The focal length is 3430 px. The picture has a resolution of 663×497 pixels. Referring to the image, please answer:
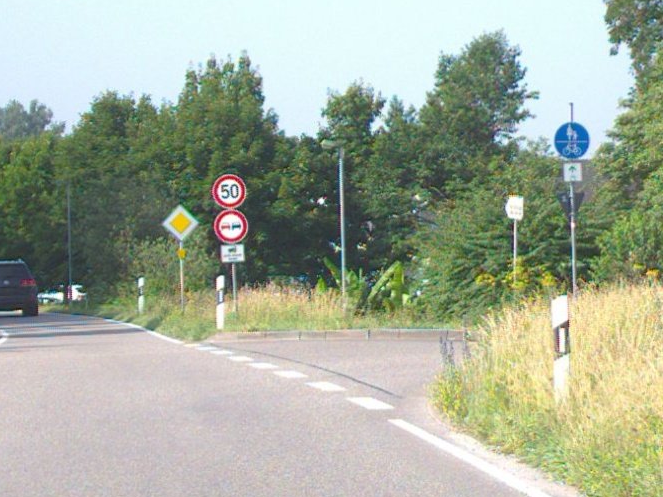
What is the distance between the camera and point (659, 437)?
20202mm

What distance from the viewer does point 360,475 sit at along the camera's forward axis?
20.0 metres

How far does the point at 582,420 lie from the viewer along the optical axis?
22645 millimetres

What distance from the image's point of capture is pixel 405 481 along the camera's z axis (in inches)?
778

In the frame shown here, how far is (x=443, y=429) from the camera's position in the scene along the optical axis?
2457cm

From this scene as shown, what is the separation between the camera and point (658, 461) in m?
19.5

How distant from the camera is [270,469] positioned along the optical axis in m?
20.6

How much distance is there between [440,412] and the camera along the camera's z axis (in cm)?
2626
